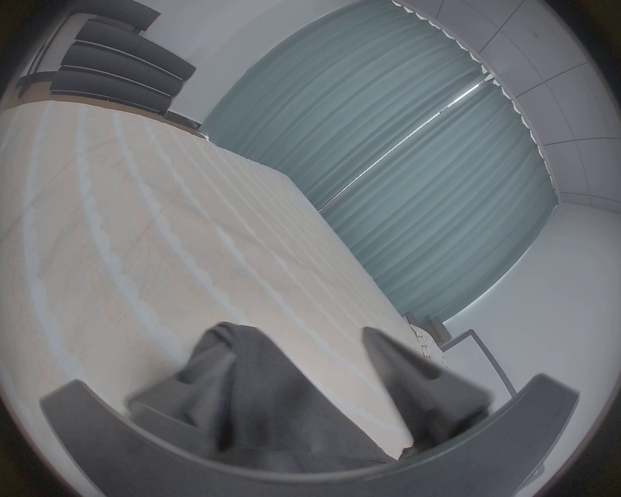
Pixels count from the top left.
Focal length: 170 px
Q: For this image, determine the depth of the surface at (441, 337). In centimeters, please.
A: around 119.6 centimeters
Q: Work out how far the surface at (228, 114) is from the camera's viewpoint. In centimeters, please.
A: around 133.8 centimeters
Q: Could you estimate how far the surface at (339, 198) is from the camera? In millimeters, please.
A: around 1339 millimeters
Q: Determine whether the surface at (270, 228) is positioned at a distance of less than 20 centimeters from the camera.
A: no
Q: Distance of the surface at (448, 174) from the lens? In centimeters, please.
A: around 108.1 centimeters
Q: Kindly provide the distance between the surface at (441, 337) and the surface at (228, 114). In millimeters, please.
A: around 3044 millimeters
